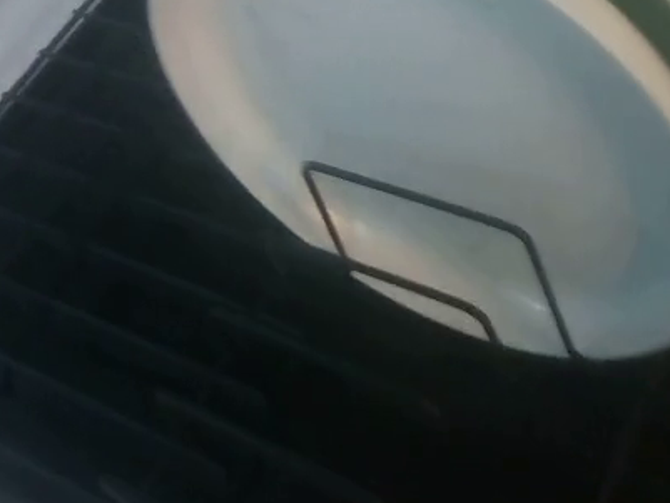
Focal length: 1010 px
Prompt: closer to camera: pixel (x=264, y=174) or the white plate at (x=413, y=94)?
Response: white plate at (x=413, y=94)

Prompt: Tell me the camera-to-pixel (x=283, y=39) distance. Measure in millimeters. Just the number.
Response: 326

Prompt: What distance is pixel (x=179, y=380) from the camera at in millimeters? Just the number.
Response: 409

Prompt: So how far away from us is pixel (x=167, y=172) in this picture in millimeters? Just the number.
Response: 471

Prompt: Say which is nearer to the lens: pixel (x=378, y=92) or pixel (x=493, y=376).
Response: pixel (x=378, y=92)

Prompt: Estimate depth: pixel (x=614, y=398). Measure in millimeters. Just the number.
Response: 351

